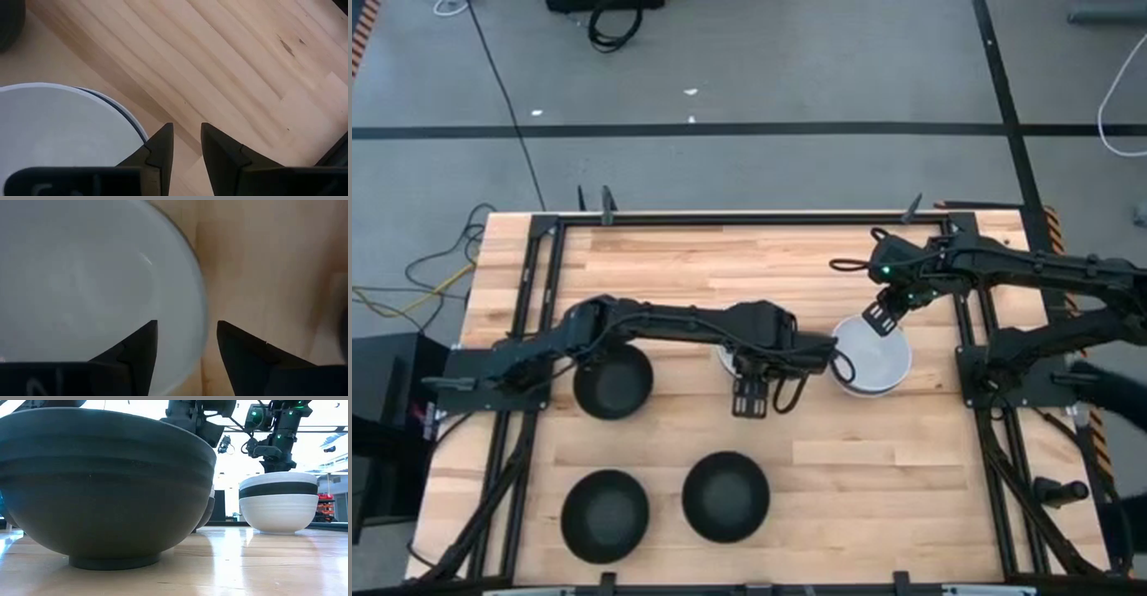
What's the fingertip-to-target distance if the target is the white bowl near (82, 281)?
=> About 15 cm.
